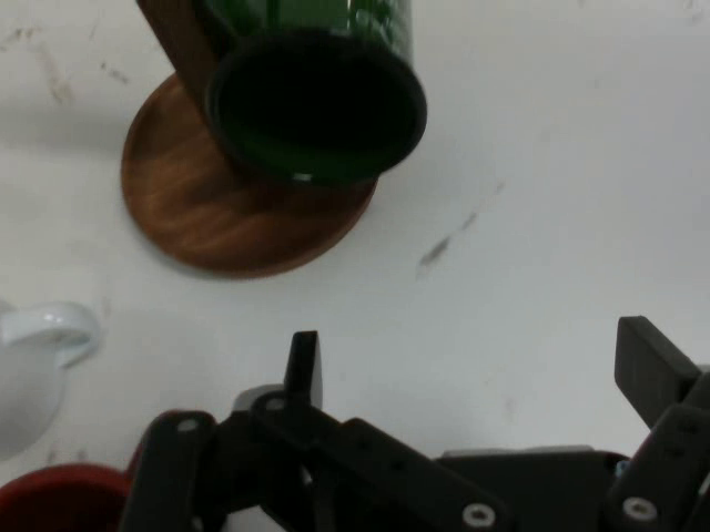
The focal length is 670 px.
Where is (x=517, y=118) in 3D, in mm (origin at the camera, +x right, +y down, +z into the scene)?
(90, -82, 377)

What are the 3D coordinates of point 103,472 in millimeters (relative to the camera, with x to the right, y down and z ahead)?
(-85, 70, 227)

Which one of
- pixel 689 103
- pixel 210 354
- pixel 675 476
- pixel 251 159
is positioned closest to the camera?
pixel 675 476

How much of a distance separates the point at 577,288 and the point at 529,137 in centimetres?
9.2

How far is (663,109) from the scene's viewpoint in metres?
0.371

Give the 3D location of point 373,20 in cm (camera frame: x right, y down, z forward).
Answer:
(0.7, -9.3, 25.7)

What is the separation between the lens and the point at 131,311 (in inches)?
13.55

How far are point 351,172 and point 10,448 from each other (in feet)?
0.660

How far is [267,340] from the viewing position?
33.2cm

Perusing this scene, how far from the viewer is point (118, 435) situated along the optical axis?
320 mm

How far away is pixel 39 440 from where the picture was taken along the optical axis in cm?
32.2

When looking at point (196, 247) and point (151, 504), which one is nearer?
point (151, 504)

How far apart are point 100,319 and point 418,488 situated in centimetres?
27.8

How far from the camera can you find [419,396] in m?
0.315

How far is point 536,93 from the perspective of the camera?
0.383 meters

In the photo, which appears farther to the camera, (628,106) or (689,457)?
(628,106)

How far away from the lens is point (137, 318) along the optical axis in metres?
0.342

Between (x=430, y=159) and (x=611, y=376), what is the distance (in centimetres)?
14.6

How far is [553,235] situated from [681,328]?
7.4 cm

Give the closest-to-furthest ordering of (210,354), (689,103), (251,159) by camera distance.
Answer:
(251,159), (210,354), (689,103)

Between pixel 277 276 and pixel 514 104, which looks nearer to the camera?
pixel 277 276

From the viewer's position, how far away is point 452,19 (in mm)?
407

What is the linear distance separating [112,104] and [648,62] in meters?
0.312
